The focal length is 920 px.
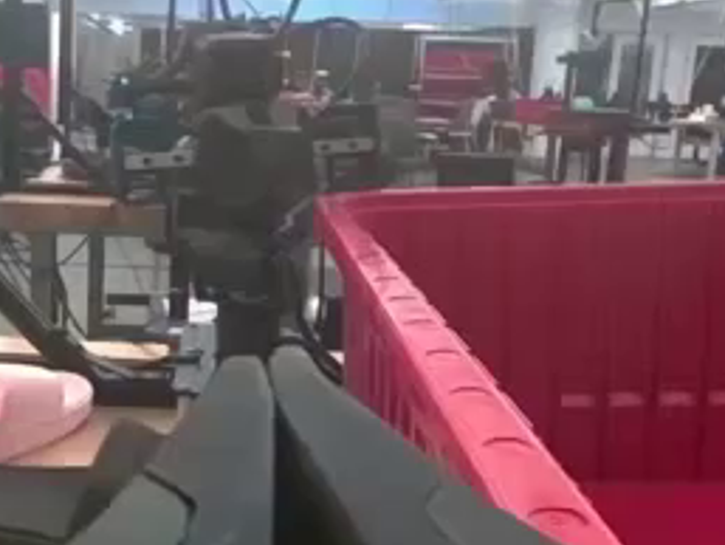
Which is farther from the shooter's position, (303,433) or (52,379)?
(52,379)

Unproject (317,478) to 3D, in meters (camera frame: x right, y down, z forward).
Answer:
(-0.004, 0.018, 0.082)

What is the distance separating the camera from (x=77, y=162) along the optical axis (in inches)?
86.83

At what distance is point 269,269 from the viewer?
0.742m

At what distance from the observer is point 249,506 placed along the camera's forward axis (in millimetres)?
73

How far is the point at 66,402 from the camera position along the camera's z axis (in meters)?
0.677

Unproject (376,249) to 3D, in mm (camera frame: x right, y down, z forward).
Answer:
(5, -10, 424)

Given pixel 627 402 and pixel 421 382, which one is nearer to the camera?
pixel 421 382

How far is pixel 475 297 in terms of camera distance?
2.011 feet

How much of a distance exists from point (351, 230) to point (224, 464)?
15.62 inches

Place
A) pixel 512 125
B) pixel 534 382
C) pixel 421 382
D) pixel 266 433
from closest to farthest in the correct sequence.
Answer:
pixel 266 433
pixel 421 382
pixel 534 382
pixel 512 125

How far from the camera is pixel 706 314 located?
0.644 m

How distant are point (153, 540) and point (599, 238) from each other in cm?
58.1

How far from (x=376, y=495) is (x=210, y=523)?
1.5 centimetres

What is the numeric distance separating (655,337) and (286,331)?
29.2cm

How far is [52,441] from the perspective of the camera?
66.4cm

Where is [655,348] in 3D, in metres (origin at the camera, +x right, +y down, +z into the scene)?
(0.184, 0.049, 0.642)

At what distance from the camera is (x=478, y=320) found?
616mm

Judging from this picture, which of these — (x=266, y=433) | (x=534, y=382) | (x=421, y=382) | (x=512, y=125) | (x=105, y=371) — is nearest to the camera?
(x=266, y=433)

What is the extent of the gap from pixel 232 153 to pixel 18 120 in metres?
1.727

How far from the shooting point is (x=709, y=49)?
6.101 metres

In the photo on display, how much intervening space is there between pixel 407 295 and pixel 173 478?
0.266 metres
